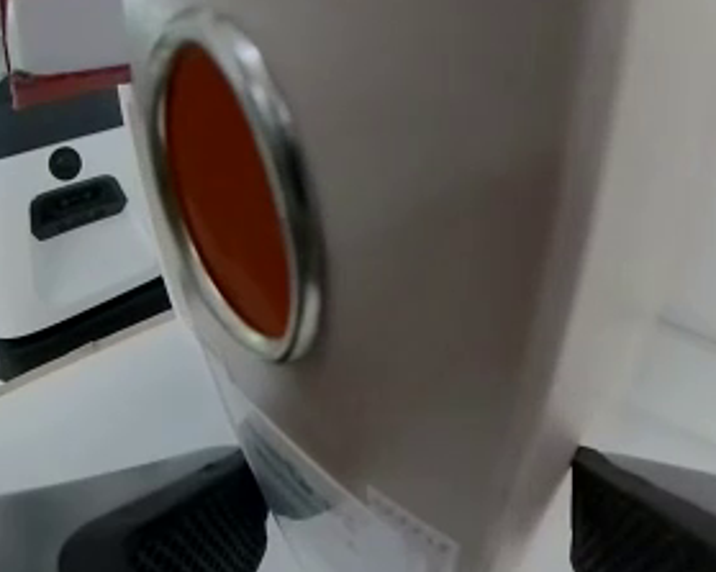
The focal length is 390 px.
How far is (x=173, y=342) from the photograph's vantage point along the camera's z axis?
0.399 m

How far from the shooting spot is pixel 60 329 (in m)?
0.599

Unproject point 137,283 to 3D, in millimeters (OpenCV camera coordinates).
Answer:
(-424, -1, 710)

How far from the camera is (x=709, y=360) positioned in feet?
0.740

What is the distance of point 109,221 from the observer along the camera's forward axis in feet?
2.119

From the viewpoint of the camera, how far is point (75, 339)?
23.94 inches

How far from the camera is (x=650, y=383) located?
10.56 inches

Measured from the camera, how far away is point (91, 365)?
0.373m

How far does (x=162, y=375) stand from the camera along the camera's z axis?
0.360 meters

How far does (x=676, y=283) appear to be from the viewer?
0.232m
